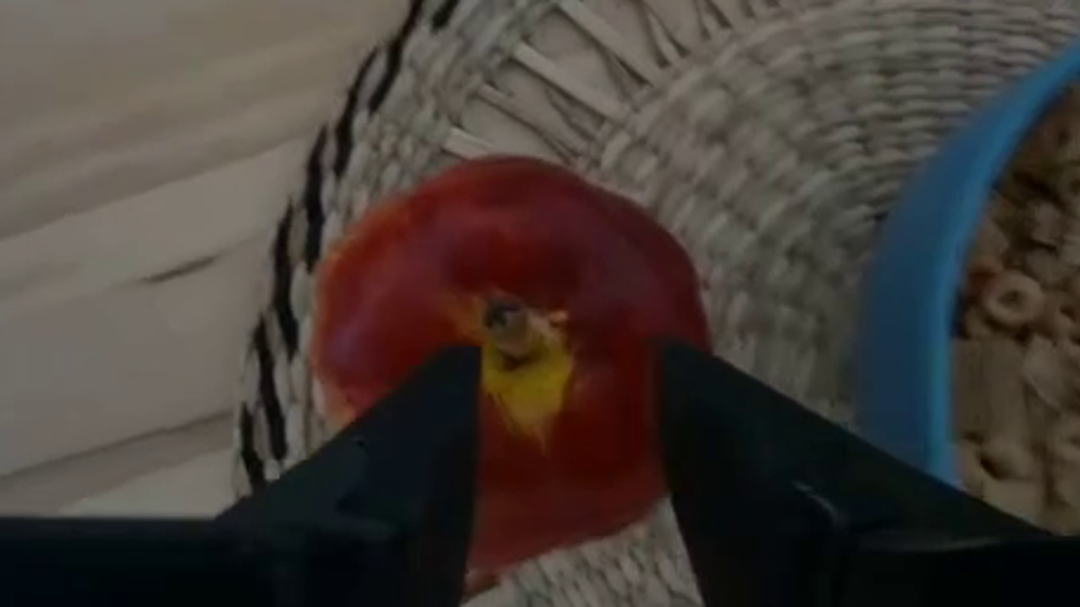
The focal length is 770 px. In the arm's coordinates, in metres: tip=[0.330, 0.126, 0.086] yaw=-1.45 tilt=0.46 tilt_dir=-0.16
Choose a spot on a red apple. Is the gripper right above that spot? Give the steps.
Red apple: pixel (508, 349)
Going straight down, the gripper lands at: (575, 379)
Offset right in the picture: about -0.010 m
Offset up in the picture: about 0.004 m
Picture right, in the arm's axes = (cos(yaw), sin(yaw)) = (cos(-1.45), sin(-1.45)) = (0.121, -0.993)
Picture up, in the arm's axes = (-sin(yaw), cos(yaw)) = (0.993, 0.121)
Move = offset right * picture right + offset up * picture up = -0.010 * (0.121, -0.993) + 0.004 * (0.993, 0.121) = (0.003, 0.010) m
New position = tip + move = (0.330, 0.126) + (0.003, 0.010) = (0.333, 0.136) m
Distance to move = sqrt(0.003^2 + 0.010^2) = 0.010 m
Lined up (within 0.02 m)? 0.010 < 0.02, so yes
